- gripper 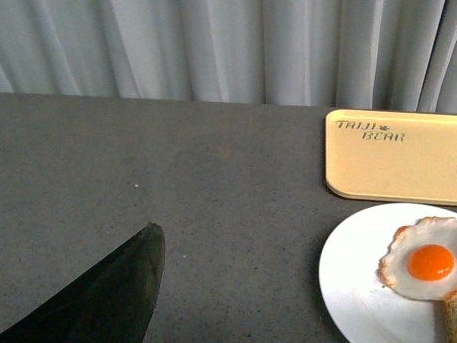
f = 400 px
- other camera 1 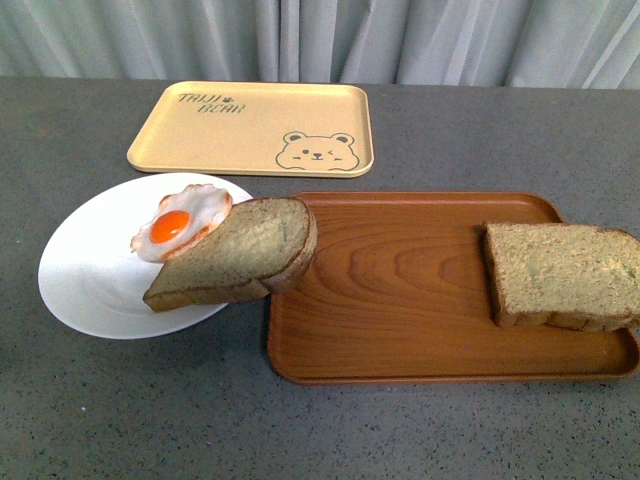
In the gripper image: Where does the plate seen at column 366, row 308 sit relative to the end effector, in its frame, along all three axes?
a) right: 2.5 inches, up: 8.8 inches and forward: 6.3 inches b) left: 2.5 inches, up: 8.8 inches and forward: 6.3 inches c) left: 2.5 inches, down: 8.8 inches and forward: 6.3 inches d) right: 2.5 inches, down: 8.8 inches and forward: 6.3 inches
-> d
